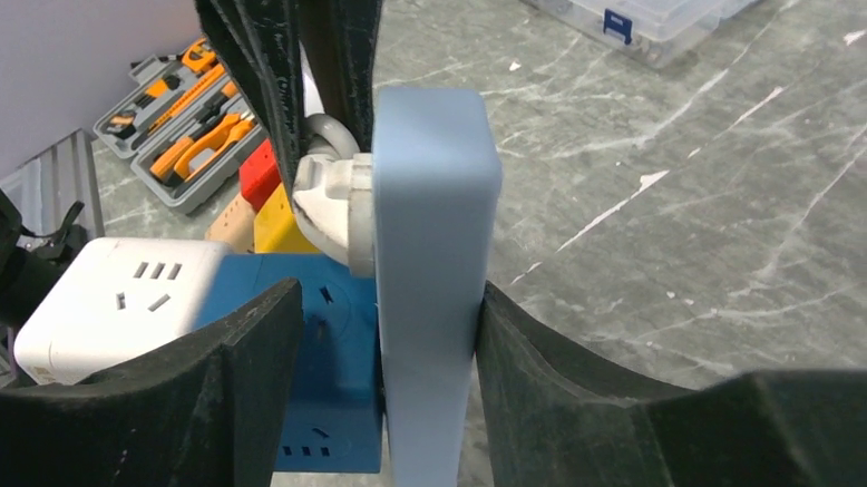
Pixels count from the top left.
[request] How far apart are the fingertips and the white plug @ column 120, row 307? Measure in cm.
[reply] I'd put it at 9.2 centimetres.
